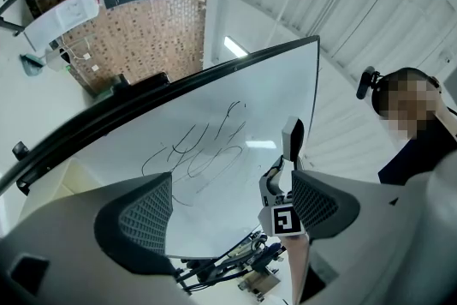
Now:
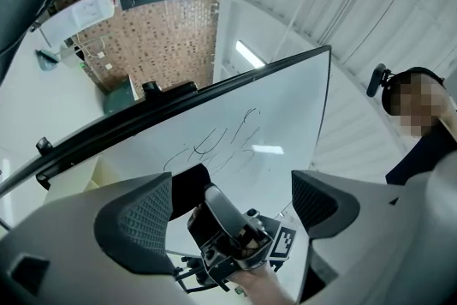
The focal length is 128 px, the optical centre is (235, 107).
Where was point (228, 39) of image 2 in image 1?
[217, 36]
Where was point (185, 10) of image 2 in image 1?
[171, 7]
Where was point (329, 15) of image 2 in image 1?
[318, 9]
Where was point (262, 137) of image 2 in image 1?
[249, 132]
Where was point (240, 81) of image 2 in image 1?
[220, 72]
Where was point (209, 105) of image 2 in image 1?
[186, 99]
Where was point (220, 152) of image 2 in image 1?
[203, 150]
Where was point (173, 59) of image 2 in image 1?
[161, 57]
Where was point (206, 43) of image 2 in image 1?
[194, 40]
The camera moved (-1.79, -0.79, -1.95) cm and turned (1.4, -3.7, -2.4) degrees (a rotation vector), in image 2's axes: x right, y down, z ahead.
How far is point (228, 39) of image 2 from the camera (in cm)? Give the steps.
Same point in image 1: (217, 36)
Lens distortion: too large to triangulate
Depth by eye ≈ 280.0 cm
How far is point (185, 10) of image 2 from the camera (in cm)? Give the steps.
Same point in image 1: (171, 7)
Lens distortion: too large to triangulate
Depth by eye ≈ 173.7 cm
